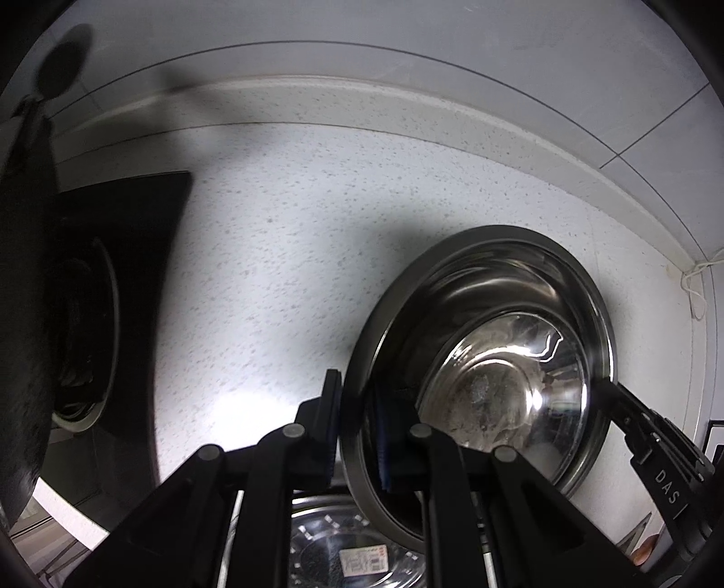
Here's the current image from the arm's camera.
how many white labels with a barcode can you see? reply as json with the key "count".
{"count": 1}
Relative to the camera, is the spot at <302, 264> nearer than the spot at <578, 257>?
Yep
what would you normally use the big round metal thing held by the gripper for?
it's normally used for mixing, washing or holding food.
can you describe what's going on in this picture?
black gripper fingers are holding a shiny metal bowl over a speckled white kitchen counter. there's a black stove-like surface on the left and grey tiles along the wall at the back. another shiny metal item with a label on it sits at the bottom of the view.
